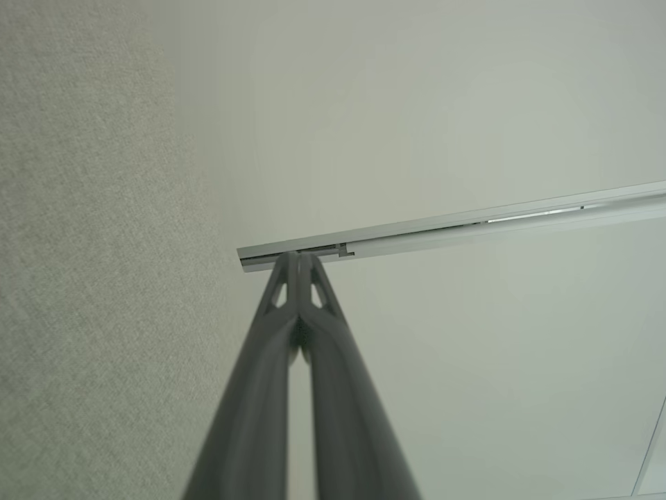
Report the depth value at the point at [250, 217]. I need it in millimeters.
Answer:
724 mm
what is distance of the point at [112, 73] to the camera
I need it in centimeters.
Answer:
23.0 cm
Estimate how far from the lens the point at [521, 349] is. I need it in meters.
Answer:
0.912 m
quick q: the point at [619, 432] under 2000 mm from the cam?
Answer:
yes
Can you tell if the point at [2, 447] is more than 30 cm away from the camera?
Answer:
no
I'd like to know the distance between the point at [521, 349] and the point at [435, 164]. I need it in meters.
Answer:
0.558 m
